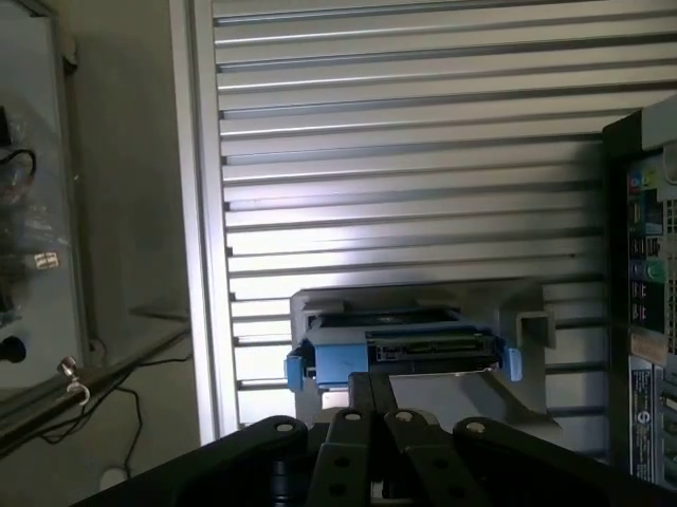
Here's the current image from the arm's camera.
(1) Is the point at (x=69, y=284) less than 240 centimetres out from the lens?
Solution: Yes.
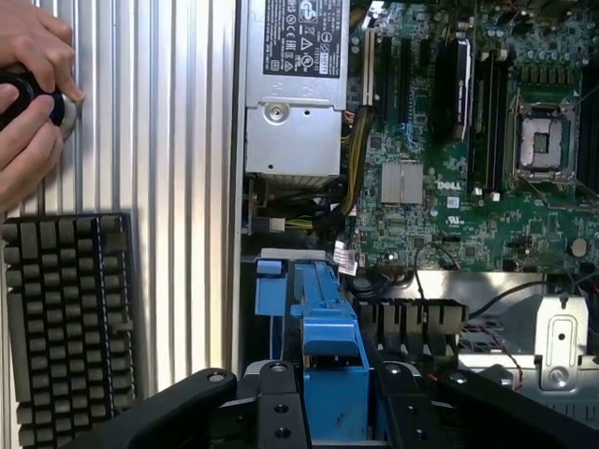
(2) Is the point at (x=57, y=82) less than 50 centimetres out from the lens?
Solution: Yes.
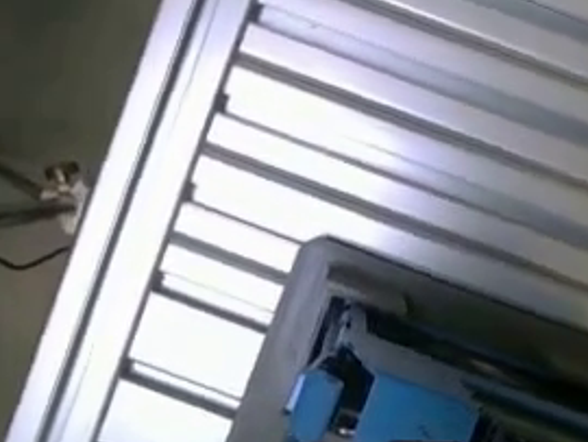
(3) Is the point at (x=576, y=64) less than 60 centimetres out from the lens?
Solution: Yes.
